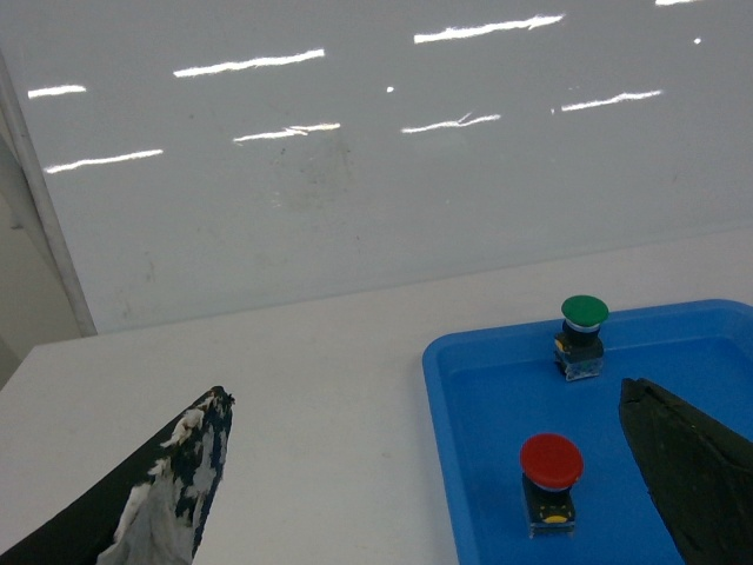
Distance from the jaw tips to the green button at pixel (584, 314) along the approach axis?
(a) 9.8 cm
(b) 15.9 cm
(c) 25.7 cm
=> c
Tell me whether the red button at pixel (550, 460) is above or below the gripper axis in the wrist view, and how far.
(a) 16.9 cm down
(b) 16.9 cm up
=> a
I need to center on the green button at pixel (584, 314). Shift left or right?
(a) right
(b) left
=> a
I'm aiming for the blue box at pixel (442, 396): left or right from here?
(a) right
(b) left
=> a
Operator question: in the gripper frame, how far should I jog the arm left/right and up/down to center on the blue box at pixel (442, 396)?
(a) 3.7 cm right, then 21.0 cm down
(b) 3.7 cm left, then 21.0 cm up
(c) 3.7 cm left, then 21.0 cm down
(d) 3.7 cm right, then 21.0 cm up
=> a
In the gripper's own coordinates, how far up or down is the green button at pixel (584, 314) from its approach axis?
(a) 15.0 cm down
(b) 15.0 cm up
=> a
